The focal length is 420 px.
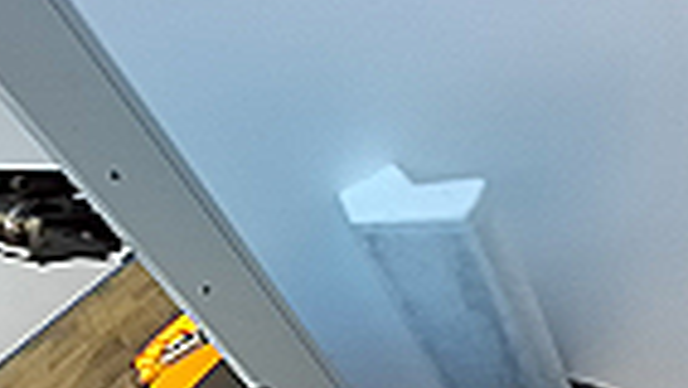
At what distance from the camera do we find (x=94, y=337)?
2528 millimetres

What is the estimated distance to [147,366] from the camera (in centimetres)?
202.3

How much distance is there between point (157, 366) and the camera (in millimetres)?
1984

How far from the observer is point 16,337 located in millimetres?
1967

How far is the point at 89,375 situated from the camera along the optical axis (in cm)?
219.5

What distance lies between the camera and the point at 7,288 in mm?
1939

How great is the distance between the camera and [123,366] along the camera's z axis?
2.123m

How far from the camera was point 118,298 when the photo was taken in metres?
2.831

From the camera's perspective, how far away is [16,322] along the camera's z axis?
196.5 centimetres
